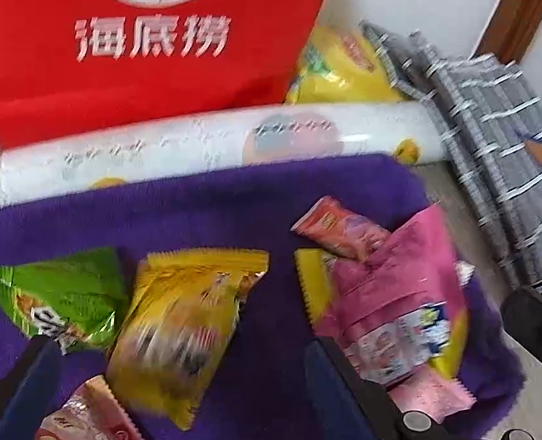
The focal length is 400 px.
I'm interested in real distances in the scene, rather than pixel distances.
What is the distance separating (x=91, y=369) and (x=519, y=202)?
0.343 m

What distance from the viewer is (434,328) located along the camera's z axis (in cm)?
18.4

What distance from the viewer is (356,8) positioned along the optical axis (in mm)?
409

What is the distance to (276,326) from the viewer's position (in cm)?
21.8

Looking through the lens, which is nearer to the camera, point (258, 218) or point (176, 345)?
point (176, 345)

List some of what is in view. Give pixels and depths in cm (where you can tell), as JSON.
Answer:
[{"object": "green packet", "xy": [62, 297], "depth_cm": 14.3}, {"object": "blurred yellow packet", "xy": [185, 326]}, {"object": "purple towel", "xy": [253, 435], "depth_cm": 17.9}]

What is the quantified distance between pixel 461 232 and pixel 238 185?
0.215m

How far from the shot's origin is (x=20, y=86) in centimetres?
19.8

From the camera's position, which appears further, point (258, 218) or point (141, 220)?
point (258, 218)

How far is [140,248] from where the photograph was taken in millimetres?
218

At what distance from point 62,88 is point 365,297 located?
8.45 inches

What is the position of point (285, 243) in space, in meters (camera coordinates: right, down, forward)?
(0.010, 0.015, 0.254)

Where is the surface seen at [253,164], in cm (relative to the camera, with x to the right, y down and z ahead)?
(-1.0, -3.4, 24.5)

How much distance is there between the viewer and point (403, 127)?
0.323 meters

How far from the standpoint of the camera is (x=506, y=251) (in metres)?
0.307

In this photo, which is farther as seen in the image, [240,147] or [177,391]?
[240,147]

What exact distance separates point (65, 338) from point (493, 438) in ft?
0.933

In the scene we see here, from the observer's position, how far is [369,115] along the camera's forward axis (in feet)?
1.011
